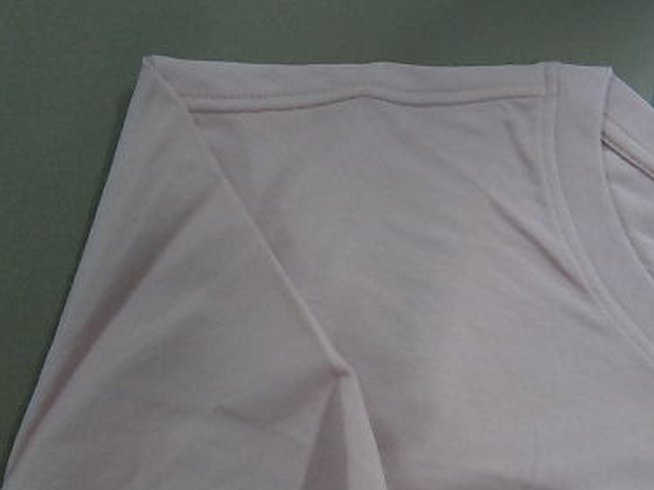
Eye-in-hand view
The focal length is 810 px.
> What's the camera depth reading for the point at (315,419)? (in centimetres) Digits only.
21.9
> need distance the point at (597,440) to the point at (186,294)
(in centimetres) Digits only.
12.5
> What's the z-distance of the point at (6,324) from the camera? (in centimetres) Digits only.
22.0
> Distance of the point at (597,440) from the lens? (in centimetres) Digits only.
22.7
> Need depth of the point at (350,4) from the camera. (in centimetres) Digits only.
27.6
